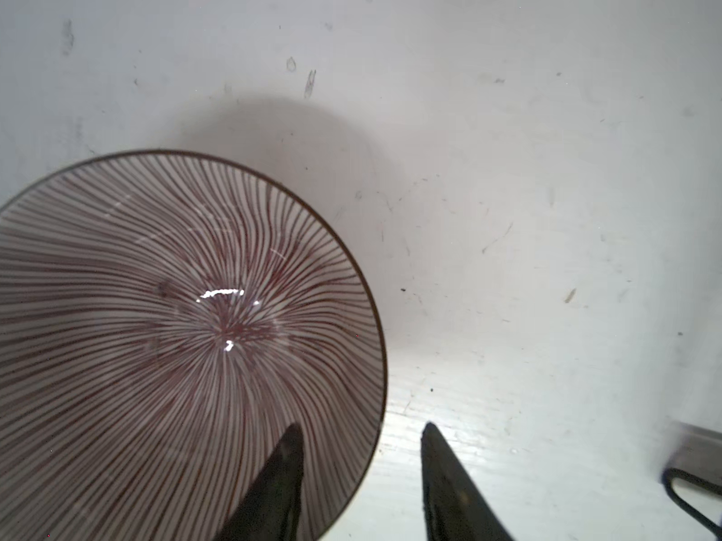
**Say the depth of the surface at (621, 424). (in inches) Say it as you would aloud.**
Six inches

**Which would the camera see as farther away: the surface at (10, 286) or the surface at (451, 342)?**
The surface at (451, 342)

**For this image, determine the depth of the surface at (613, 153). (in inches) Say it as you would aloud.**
Six inches

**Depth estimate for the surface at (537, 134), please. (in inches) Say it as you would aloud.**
Six inches

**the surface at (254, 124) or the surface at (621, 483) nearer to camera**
The surface at (254, 124)

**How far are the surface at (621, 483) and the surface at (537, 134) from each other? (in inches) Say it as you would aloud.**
Seven inches

